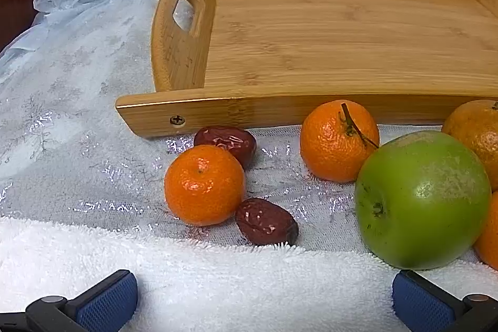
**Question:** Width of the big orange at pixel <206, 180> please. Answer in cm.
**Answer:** 3.6 cm

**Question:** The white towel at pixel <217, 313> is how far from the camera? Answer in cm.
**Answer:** 13.8 cm

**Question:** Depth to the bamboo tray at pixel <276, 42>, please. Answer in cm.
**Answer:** 27.8 cm

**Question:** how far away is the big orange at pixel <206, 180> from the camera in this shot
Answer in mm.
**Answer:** 165 mm

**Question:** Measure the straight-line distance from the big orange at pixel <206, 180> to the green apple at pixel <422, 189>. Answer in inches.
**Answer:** 3.5 in

